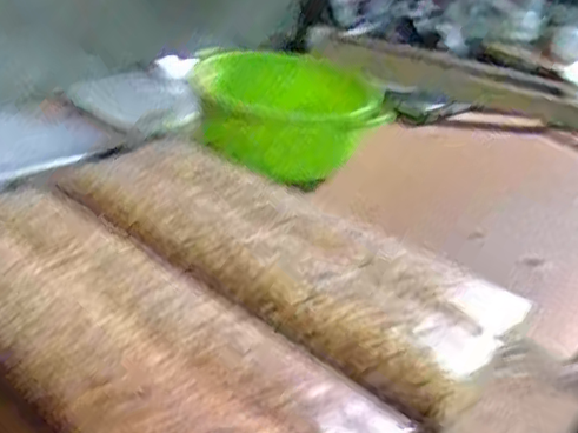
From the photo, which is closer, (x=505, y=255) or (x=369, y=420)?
(x=369, y=420)

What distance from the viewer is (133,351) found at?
438 millimetres

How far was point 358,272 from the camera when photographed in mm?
535

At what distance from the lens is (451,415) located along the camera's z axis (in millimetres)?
453

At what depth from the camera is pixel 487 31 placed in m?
1.34

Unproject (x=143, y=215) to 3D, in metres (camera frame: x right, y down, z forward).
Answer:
(-0.115, 0.000, 0.574)

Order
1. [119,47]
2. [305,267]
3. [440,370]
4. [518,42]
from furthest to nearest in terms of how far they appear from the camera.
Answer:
[518,42] > [119,47] > [305,267] > [440,370]

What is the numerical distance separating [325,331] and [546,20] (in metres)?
0.95

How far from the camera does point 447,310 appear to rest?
1.691ft

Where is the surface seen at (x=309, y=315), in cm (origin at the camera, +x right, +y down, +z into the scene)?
(1.4, 6.8, 50.3)

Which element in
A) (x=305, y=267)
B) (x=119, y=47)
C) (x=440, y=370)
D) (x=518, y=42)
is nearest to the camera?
(x=440, y=370)

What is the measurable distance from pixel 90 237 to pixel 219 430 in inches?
8.59

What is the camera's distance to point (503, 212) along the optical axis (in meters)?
1.13

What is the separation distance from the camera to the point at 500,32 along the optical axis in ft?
4.37

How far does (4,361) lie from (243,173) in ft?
0.91

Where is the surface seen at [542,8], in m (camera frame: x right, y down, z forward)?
(0.417, -0.343, 1.239)

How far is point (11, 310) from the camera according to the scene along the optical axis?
0.46 meters

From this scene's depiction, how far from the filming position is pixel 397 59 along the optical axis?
43.73 inches

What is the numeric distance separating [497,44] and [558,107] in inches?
14.60

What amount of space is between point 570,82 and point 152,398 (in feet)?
3.21

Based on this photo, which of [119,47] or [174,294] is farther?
[119,47]

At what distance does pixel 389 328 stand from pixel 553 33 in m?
0.98

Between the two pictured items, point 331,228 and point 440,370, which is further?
point 331,228
